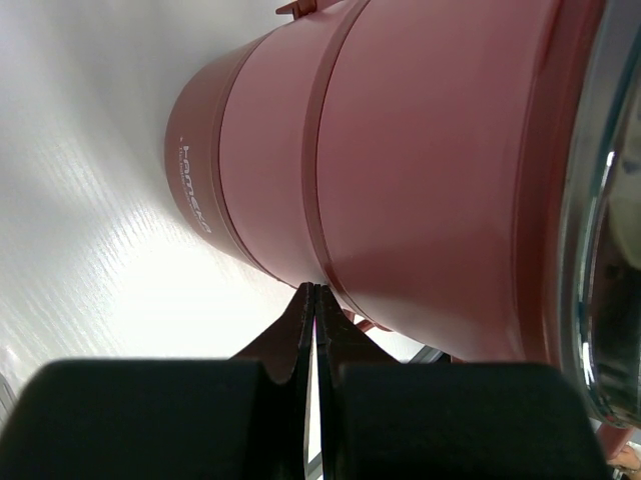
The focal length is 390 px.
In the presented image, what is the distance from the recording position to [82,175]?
22.1 centimetres

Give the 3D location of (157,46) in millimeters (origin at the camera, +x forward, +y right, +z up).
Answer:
(234, -99, 119)

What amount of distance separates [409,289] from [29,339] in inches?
8.82

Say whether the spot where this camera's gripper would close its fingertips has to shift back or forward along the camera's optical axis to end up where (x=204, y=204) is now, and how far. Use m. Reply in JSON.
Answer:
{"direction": "forward", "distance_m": 0.048}

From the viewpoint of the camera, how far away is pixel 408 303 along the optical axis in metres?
0.11

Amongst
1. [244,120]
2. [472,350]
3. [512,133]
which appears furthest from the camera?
[244,120]

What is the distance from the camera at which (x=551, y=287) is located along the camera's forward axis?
74 mm

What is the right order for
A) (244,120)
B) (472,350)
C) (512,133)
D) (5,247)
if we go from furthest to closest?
(5,247) > (244,120) > (472,350) > (512,133)

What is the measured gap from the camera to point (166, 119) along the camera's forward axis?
0.800 ft

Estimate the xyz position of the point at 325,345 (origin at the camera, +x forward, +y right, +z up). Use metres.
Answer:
(0.088, 0.001, -0.023)

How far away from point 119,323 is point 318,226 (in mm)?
187

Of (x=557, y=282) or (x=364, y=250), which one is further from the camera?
(x=364, y=250)

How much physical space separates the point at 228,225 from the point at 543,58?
0.476 feet

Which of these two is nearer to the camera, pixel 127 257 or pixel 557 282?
pixel 557 282

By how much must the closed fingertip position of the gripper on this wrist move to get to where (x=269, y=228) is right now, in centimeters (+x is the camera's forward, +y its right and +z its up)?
(0.2, -1.8, 2.5)

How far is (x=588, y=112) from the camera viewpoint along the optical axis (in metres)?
0.06

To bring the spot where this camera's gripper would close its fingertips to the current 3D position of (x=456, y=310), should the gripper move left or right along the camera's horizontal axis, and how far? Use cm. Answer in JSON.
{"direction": "right", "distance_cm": 3.5}

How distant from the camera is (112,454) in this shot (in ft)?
0.10

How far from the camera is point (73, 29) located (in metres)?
0.21

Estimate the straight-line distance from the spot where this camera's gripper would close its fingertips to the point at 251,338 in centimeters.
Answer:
18.2

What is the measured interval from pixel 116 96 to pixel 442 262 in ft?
0.72

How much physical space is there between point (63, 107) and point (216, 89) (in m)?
0.10

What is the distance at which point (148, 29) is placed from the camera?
229mm

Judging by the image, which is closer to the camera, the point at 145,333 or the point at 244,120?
the point at 244,120

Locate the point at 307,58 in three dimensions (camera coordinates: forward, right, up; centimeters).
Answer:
(12.3, -0.4, 5.9)

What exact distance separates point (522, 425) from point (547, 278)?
0.05 meters

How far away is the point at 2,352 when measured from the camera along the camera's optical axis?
0.21 m
